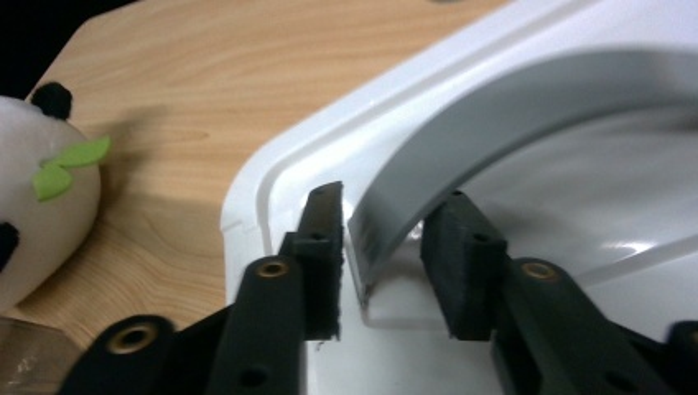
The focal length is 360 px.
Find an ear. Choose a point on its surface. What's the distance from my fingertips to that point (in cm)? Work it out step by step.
Where the fingertips would meet: pixel (376, 218), depth ≈ 11.2 cm
Ear: pixel (51, 97), depth ≈ 22.1 cm
Ahead = object depth - fingertip depth = 22.1 - 11.2 = 10.9 cm
Right of the fingertips ≈ -19.4 cm
Down from the fingertips ≈ -6.8 cm
Straight-line distance = √(ahead² + right² + down²) = √(10.9² + (-19.4)² + (-6.8)²) = 23.3 cm
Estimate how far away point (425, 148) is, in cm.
9.5
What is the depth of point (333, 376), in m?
0.12
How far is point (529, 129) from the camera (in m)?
0.08
